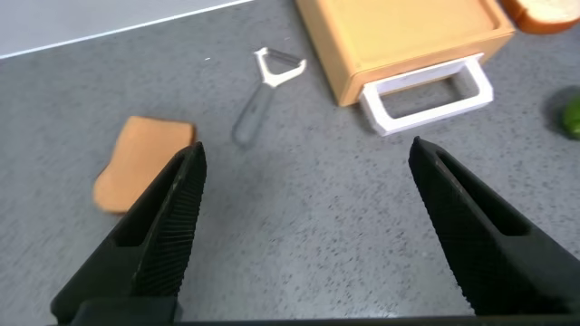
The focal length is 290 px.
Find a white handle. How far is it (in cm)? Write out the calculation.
Pixel: (464, 67)
Opposite edges: (365, 112), (487, 78)
Size in pixels = sqrt((487 - 365)**2 + (112 - 78)**2) = 127 px
Real size ~ 15.0 cm
Distance = focal length * real size / size in pixels = 290 * 15.0 / 127 = 34.3 cm
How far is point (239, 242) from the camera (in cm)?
32.1
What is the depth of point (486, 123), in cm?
37.0
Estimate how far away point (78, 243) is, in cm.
31.8
